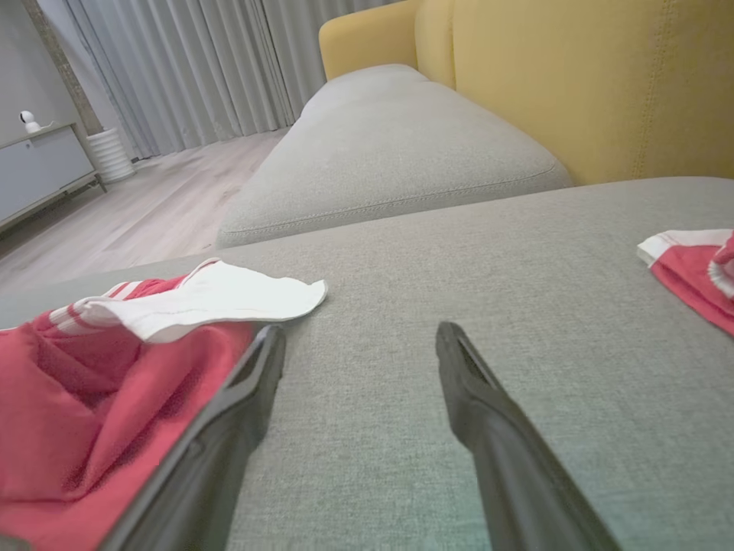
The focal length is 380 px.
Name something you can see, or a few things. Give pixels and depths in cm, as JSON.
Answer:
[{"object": "garment", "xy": [50, 397], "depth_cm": 16.2}]

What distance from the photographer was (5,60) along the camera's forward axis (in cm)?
240.8

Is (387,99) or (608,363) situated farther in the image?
(387,99)

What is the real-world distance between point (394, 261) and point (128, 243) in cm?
176.6

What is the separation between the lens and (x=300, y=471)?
0.156m

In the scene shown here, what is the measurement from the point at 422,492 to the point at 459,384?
0.083 metres

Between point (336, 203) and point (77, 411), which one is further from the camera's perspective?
point (336, 203)

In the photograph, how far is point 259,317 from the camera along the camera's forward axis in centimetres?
22.6

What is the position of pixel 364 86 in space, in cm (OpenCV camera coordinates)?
(-1.2, -75.4, 156.0)

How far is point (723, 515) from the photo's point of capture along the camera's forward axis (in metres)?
0.119

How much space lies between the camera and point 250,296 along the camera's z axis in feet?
0.812

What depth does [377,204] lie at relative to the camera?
1.790 ft

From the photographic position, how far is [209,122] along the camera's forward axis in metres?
3.551

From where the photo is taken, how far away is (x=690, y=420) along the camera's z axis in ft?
0.488

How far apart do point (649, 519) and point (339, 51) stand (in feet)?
9.323

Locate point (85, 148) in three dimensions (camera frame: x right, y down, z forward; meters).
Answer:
(-1.970, -0.893, 2.595)

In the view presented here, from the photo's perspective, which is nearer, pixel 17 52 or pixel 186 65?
pixel 17 52

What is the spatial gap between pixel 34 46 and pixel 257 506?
3.847 metres
